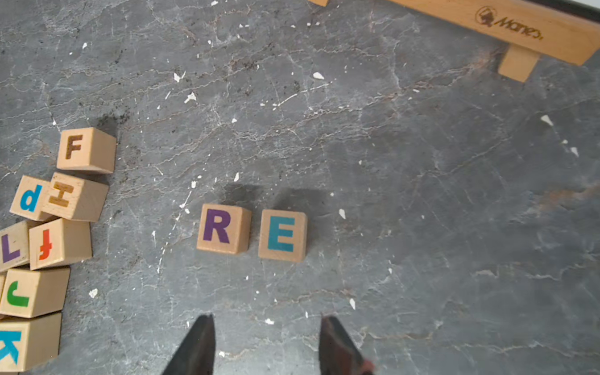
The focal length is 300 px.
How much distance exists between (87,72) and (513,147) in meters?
0.363

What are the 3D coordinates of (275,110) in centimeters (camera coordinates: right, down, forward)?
(-2.2, -5.9, 24.1)

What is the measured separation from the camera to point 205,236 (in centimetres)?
20.3

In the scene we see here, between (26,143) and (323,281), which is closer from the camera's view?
(323,281)

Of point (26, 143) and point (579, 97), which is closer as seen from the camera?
point (579, 97)

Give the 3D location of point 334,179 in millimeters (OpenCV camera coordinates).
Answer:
(25, -7, 230)

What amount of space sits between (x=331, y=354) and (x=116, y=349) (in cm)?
21.9

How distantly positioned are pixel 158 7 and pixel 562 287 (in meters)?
0.375

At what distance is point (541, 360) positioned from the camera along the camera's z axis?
206 mm

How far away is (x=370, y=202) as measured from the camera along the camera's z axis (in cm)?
22.6

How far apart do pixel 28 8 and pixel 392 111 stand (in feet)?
1.264

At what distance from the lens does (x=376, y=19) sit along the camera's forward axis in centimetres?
24.4

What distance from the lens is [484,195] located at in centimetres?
22.0

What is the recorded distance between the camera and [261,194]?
0.233 metres

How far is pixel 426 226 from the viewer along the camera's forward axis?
22.1 centimetres

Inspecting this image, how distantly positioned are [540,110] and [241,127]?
0.218 meters

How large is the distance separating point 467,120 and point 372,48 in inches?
3.41

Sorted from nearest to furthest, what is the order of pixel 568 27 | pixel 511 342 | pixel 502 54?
pixel 568 27
pixel 511 342
pixel 502 54

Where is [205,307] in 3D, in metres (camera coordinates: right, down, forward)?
(-0.071, 0.082, 0.226)

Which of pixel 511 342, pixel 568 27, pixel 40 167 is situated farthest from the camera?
pixel 40 167

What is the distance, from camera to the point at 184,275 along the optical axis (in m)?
0.230

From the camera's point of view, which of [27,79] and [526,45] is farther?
[27,79]

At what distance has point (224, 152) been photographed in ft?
0.789
